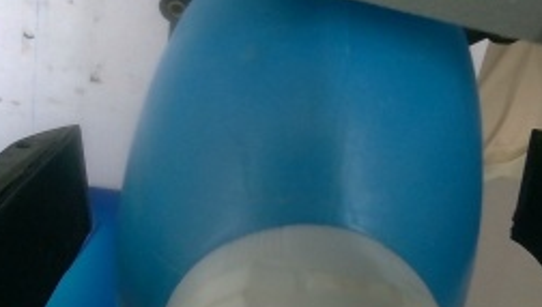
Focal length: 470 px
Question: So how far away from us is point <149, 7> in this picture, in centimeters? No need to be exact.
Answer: 29 cm

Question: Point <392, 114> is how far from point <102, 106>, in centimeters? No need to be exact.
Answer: 28 cm

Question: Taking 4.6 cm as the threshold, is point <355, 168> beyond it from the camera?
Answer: yes

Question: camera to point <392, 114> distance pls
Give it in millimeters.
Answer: 78 mm

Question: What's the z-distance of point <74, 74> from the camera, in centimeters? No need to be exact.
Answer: 31 cm

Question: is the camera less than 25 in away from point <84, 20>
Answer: yes

